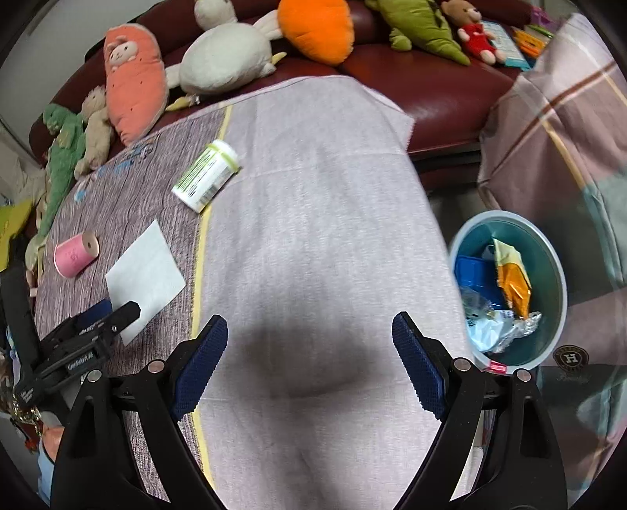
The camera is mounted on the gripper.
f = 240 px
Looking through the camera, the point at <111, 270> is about 11 inches away.
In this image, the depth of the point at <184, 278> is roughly 10 inches.
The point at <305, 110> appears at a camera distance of 13 inches.
